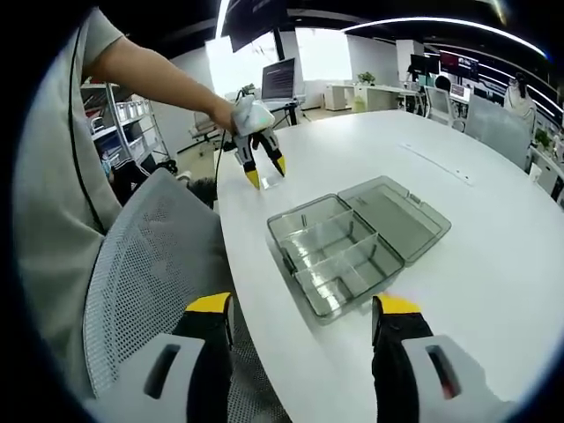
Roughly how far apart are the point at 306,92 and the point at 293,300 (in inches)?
195.47

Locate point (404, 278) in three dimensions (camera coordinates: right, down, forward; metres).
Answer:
(0.146, 0.087, 0.210)

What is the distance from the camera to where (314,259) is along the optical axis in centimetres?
26.0

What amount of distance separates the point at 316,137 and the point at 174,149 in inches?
174.18

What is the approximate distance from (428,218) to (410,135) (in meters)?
0.541

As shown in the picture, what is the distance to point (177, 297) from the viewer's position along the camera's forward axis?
18.6 centimetres

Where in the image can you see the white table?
[493, 264]

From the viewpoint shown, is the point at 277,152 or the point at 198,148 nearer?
the point at 277,152

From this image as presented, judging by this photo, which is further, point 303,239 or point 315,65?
point 315,65

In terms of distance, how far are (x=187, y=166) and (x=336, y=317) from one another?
11.678ft

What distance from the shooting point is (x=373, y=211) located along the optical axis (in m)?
0.283

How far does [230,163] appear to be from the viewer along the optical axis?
59.0 centimetres

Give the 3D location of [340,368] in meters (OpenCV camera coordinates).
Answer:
(0.048, 0.166, 0.144)

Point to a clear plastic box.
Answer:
(330, 256)

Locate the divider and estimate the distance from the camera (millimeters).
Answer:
[272,182], 441 millimeters

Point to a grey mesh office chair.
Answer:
(145,264)

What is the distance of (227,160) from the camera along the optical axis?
0.614 metres

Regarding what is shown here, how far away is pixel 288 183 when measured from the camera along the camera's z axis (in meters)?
0.427

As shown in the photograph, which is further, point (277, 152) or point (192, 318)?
point (277, 152)

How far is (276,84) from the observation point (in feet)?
2.751

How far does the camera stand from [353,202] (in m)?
0.295
